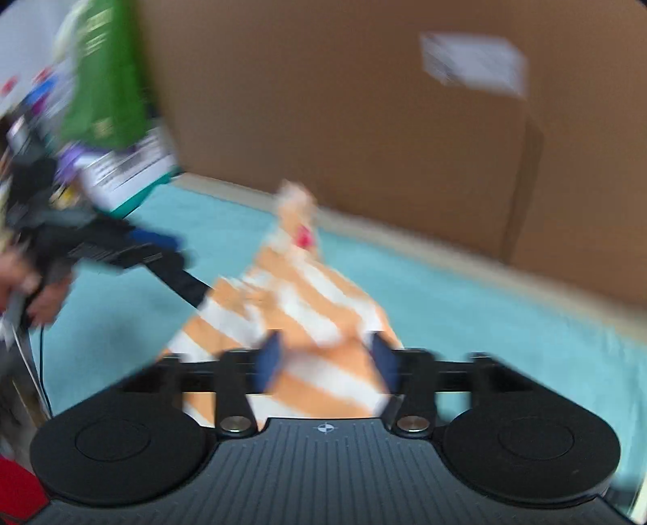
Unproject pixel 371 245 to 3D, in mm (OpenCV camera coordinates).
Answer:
(61, -22, 385)

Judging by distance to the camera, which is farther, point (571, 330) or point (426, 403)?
point (571, 330)

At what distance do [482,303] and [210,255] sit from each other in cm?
35.1

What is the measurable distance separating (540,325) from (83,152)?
0.880 meters

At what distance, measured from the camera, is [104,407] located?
0.054 meters

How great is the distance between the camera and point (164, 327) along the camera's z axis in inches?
12.34

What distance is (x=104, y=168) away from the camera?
1.720 ft

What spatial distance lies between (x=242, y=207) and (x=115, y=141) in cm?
34.8

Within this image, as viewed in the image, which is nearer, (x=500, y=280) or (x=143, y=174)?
(x=500, y=280)

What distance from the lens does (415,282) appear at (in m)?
0.332

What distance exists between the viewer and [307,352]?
10.31 inches

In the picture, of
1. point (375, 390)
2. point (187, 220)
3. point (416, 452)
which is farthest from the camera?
point (187, 220)

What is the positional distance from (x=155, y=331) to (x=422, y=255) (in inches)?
13.30

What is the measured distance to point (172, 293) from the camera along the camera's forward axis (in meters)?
0.353

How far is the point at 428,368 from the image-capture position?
8.1cm

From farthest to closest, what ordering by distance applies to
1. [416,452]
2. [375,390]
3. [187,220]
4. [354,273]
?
[187,220] > [354,273] > [375,390] > [416,452]

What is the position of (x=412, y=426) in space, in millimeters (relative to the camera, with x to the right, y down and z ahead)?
(19, 36, 57)

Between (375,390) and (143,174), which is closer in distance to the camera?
(375,390)

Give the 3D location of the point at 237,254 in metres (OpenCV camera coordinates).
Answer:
(-0.115, -0.011, 0.395)

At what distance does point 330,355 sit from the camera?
0.262 m

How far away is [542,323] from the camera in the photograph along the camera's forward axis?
0.866 ft

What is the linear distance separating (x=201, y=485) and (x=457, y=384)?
0.072m

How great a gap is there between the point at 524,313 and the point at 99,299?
1.831ft
